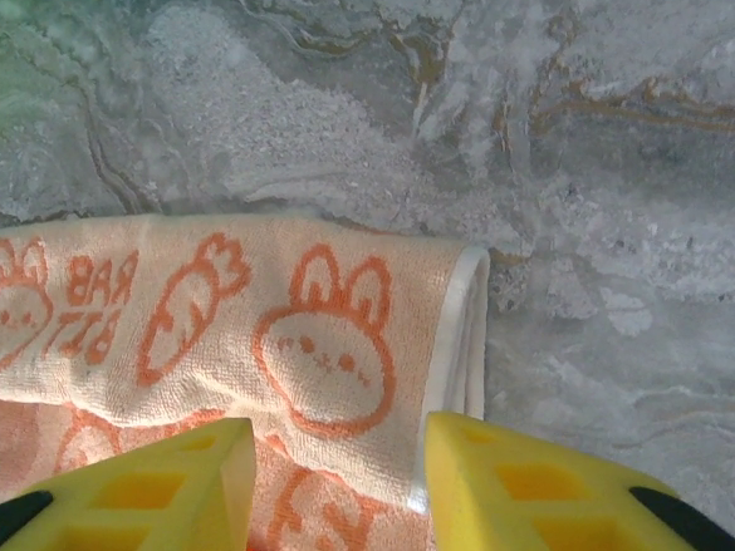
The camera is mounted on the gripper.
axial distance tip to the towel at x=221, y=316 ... 0.074 m
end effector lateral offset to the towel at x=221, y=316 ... left 0.040 m
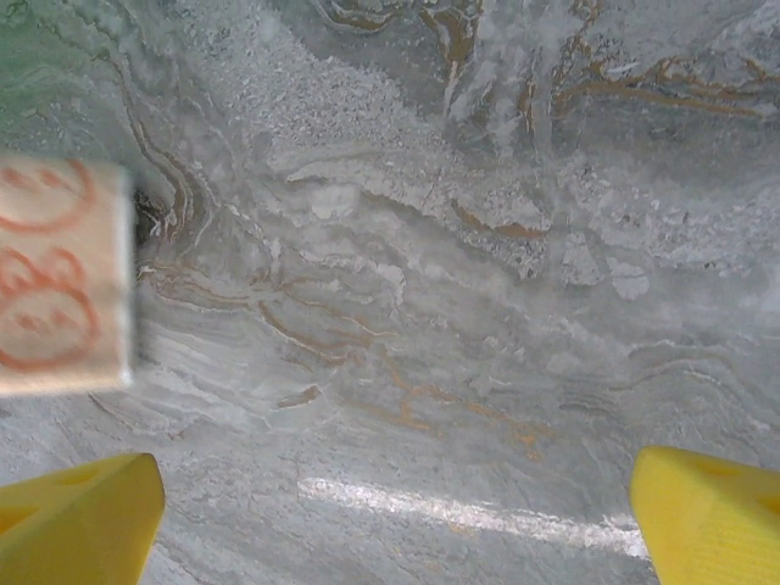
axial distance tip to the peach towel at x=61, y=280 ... 0.151 m
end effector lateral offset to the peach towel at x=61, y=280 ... left 0.169 m
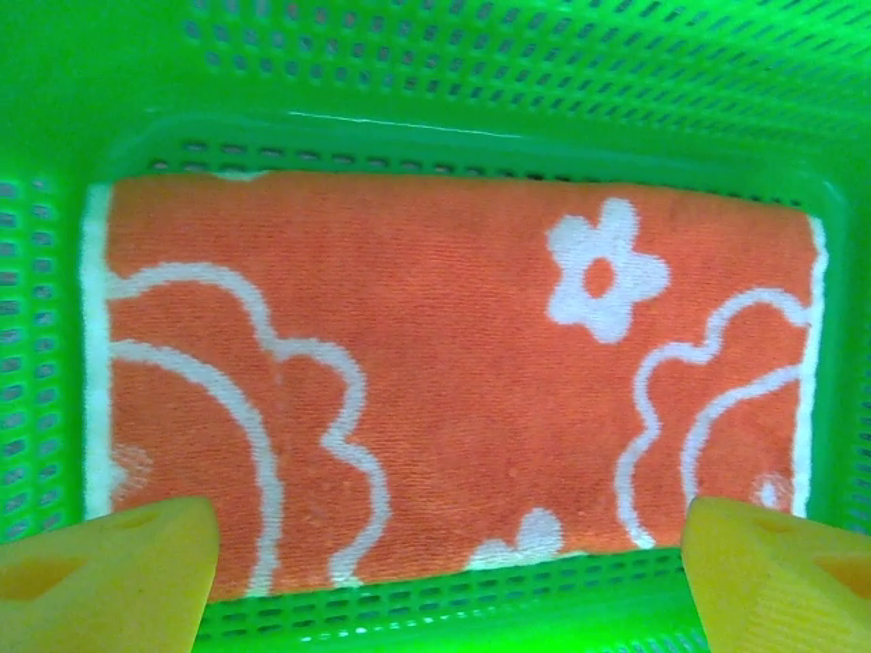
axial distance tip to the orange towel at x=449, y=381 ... 0.083 m
